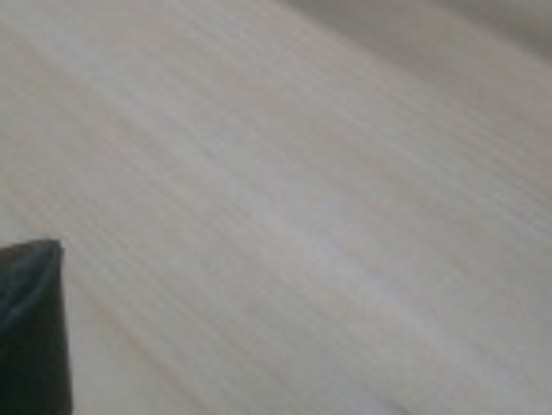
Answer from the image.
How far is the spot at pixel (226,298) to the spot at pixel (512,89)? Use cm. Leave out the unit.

7.8

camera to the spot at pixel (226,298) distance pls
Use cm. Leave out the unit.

16.3

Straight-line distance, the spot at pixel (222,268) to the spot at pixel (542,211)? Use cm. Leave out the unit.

6.5

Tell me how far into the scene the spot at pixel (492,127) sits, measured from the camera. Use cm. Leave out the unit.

17.7

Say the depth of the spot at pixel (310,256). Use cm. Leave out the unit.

16.6

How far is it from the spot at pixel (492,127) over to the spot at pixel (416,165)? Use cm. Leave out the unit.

1.9

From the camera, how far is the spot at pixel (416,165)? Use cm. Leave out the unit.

17.4

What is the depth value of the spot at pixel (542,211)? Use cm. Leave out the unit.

16.5

